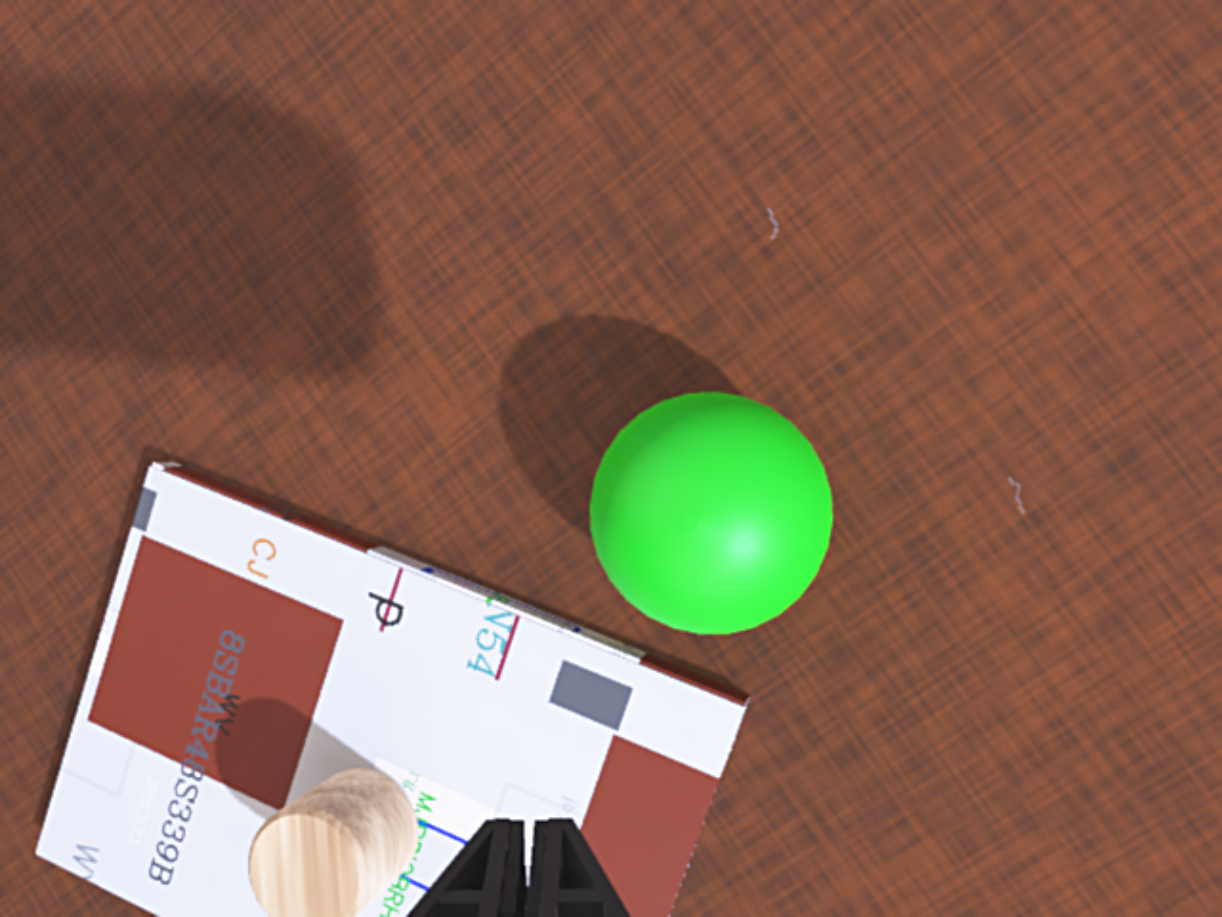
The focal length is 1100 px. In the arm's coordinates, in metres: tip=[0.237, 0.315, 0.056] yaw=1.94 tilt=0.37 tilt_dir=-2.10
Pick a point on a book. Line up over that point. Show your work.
Book: at (367, 675)
Where the gripper would land: (703, 639)
Error right in the image ≈ -0.089 m
Error up in the image ≈ -0.012 m
Image right, in the arm's axes = (cos(yaw), sin(yaw)) = (cos(1.94), sin(1.94)) = (-0.361, 0.933)
Image up, in the arm's axes = (-sin(yaw), cos(yaw)) = (-0.933, -0.361)
Move = error right × image right + error up × image up = -0.089 × (-0.361, 0.933) + (-0.012) × (-0.933, -0.361) = (0.043, -0.079) m
Target = tip + move = (0.237, 0.315) + (0.043, -0.079) = (0.280, 0.236) m
Length of the move = √(0.043² + (-0.079)²) = 0.090 m
Lined up before the move (within 0.02 m)? 0.090 ≥ 0.02, so no
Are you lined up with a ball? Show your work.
Ball: at (711, 512)
Where the gripper would land: (703, 639)
Error right in the image ≈ 0.010 m
Error up in the image ≈ 0.037 m
Image right, in the arm's axes = (cos(yaw), sin(yaw)) = (cos(1.94), sin(1.94)) = (-0.361, 0.933)
Image up, in the arm's axes = (-sin(yaw), cos(yaw)) = (-0.933, -0.361)
Move = error right × image right + error up × image up = 0.010 × (-0.361, 0.933) + 0.037 × (-0.933, -0.361) = (-0.038, -0.004) m
Target = tip + move = (0.237, 0.315) + (-0.038, -0.004) = (0.199, 0.311) m
Length of the move = √((-0.038)² + (-0.004)²) = 0.038 m
Lined up (within 0.02 m)? 0.038 ≥ 0.02, so no
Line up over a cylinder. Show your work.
Cylinder: at (333, 847)
Where the gripper would land: (703, 639)
Error right in the image ≈ -0.083 m
Error up in the image ≈ -0.045 m
Image right, in the arm's axes = (cos(yaw), sin(yaw)) = (cos(1.94), sin(1.94)) = (-0.361, 0.933)
Image up, in the arm's axes = (-sin(yaw), cos(yaw)) = (-0.933, -0.361)
Move = error right × image right + error up × image up = -0.083 × (-0.361, 0.933) + (-0.045) × (-0.933, -0.361) = (0.072, -0.061) m
Target = tip + move = (0.237, 0.315) + (0.072, -0.061) = (0.309, 0.254) m
Length of the move = √(0.072² + (-0.061)²) = 0.094 m
Lined up before the move (within 0.02 m)? 0.094 ≥ 0.02, so no
